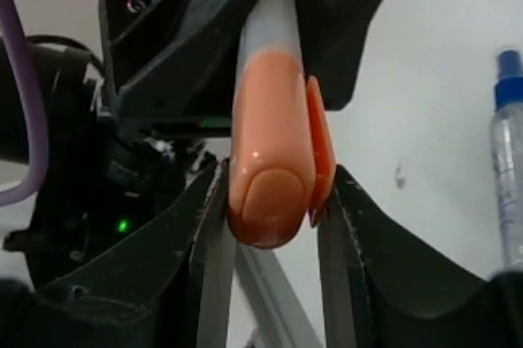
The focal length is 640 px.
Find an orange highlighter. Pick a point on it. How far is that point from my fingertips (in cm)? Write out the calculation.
Where the fingertips would meet: at (275, 176), depth: about 14.9 cm
Orange highlighter: at (283, 155), depth: about 12.0 cm
Ahead = object depth - fingertip depth = 12.0 - 14.9 = -2.9 cm
Right of the fingertips: about 0.1 cm
Down from the fingertips: about -0.8 cm
Straight-line distance = sqrt(ahead^2 + right^2 + down^2) = sqrt((-2.9)^2 + 0.1^2 + (-0.8)^2) = 3.0 cm
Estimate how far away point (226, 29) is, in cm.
17.3
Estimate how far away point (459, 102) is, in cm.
42.4
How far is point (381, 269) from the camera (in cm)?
8.3
